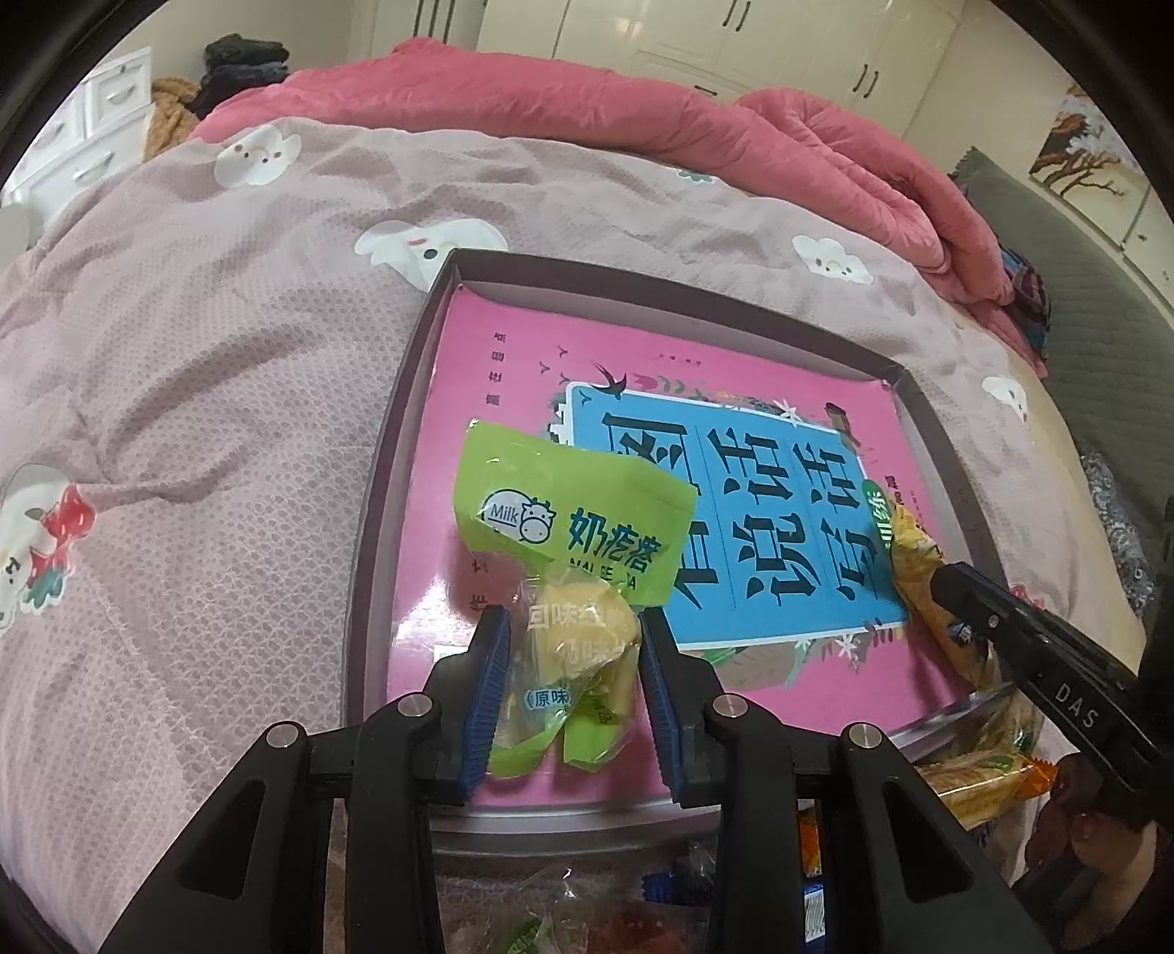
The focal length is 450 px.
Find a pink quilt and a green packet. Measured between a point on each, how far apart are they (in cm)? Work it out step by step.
Pink quilt: at (784, 144), depth ≈ 46.7 cm
Green packet: at (540, 501), depth ≈ 11.1 cm
Gap in the image plane ≈ 62.5 cm
Depth gap = 46.7 − 11.1 = 35.6 cm
Total distance = √(gap in the image plane² + depth gap²) = √(62.5² + 35.6²) = 71.9 cm
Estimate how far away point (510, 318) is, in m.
0.20
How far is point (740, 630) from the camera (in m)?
0.15
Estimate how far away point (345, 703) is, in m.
0.08
